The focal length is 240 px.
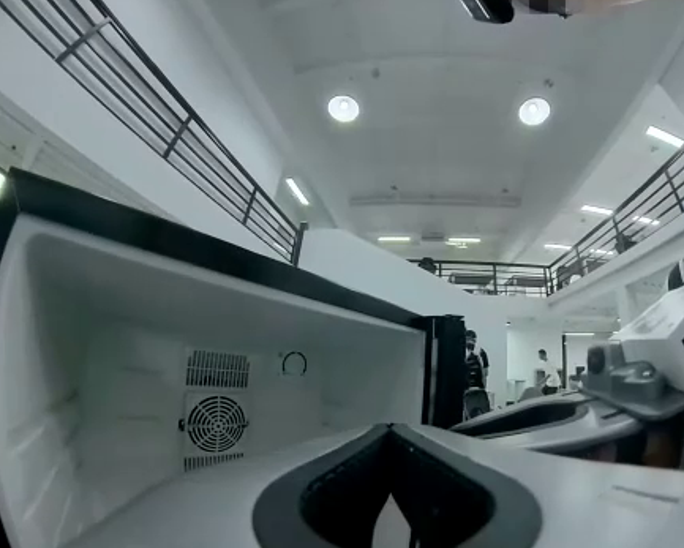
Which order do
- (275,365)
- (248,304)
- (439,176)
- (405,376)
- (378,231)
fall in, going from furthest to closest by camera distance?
(378,231)
(439,176)
(275,365)
(405,376)
(248,304)

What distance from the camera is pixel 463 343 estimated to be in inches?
10.73

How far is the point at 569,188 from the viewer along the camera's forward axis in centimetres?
432.2

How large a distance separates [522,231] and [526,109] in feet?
16.122

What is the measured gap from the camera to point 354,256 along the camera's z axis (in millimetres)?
4684

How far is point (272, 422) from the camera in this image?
33.4 centimetres

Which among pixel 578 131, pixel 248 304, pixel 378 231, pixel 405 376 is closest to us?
pixel 248 304

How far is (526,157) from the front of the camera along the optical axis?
4.286 meters

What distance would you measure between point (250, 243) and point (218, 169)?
1.165 metres

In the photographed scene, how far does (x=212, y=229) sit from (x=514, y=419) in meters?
3.398

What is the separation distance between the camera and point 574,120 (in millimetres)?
2980

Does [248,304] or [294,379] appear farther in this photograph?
[294,379]

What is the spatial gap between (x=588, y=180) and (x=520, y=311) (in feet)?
12.635

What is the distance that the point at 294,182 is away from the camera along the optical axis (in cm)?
576.0

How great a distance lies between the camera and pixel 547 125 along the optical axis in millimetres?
3410

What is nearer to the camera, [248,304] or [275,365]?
[248,304]

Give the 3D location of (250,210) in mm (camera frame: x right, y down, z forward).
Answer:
(-1486, -1031, 3852)

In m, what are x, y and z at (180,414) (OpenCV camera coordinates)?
(-0.219, 0.173, 0.258)

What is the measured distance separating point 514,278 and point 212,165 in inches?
263.27

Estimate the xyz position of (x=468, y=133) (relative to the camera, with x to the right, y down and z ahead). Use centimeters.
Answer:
(254.9, -312.2, 436.3)

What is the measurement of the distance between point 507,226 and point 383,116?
5264mm

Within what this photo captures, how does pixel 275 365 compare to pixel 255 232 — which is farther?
pixel 255 232

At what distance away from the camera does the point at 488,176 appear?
518.1 cm
